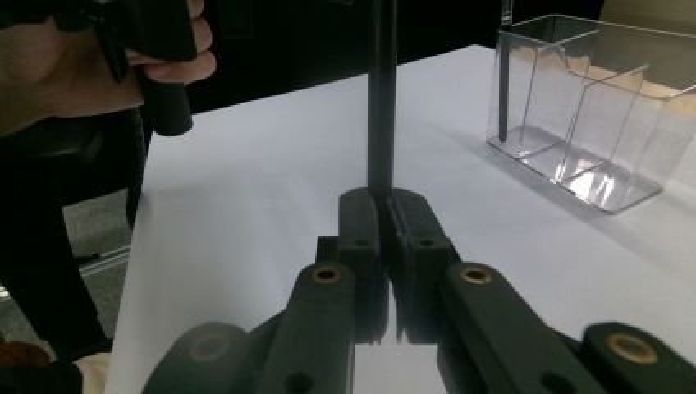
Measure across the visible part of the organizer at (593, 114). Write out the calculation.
Physical span ≈ 12.7 cm
Opposite edges: (578, 196), (606, 23)
Apparent span = √((606 − 578)² + (196 − 23)²) = 175 px
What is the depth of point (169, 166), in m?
0.377
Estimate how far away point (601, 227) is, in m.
0.236
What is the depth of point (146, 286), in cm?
24.6
